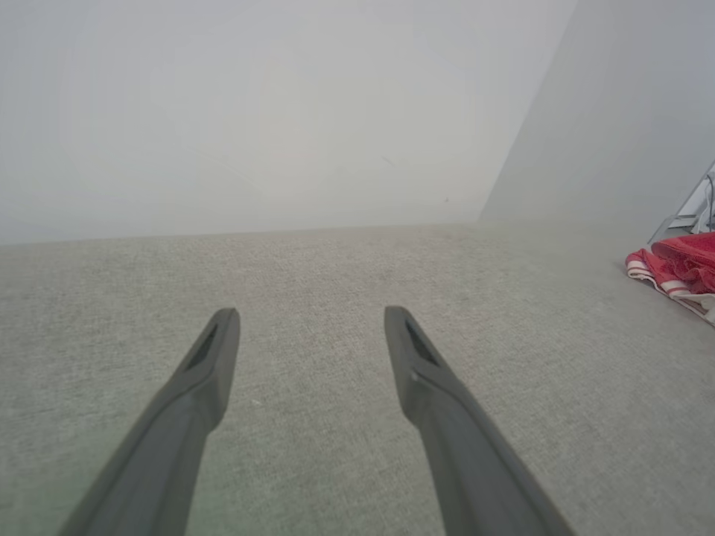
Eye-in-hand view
From where the picture was taken, the spot at (x=539, y=328) is about 26.3 cm away.
The direct distance between the spot at (x=266, y=30) and the spot at (x=539, y=328) works out to 38.3 cm.
The spot at (x=94, y=458) appears at a camera distance of 14.0 cm.
Of the spot at (x=106, y=405) and the spot at (x=404, y=91), nearest the camera position is the spot at (x=106, y=405).
From the lens, the spot at (x=220, y=488) is about 14.3 cm away.
The camera sees the spot at (x=266, y=30) at a depth of 37.5 cm.
